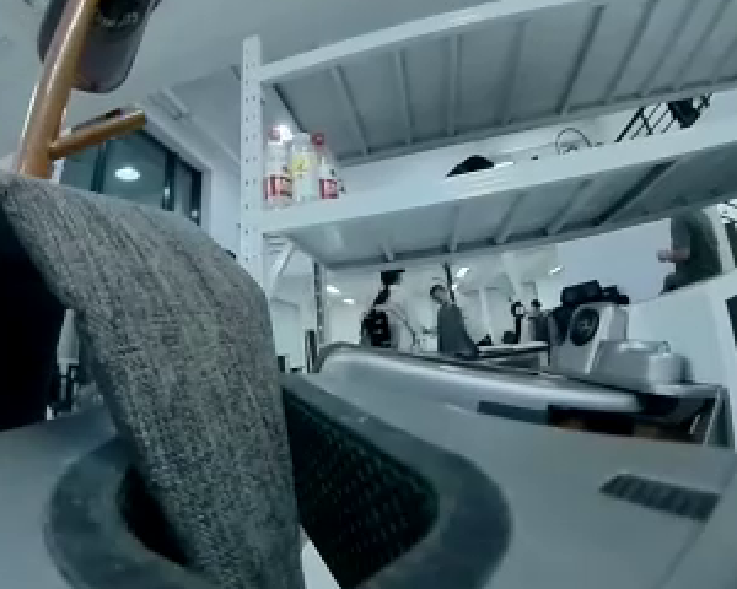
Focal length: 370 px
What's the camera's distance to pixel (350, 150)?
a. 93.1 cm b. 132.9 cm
b
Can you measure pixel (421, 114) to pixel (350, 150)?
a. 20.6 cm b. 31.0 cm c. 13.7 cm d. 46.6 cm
b
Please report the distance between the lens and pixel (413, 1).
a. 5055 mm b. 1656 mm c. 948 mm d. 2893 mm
b
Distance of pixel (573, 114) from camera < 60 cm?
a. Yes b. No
b
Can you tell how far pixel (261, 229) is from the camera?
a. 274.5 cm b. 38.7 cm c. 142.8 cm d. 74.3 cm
d
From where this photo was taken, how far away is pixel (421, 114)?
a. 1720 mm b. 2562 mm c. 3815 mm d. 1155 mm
d
